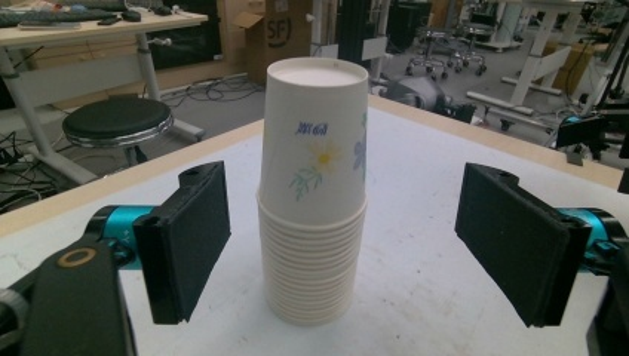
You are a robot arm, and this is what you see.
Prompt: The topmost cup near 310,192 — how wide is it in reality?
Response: roughly 0.2 ft

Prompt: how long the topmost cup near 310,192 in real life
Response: roughly 0.3 ft

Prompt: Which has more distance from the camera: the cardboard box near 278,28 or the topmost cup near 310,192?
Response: the cardboard box

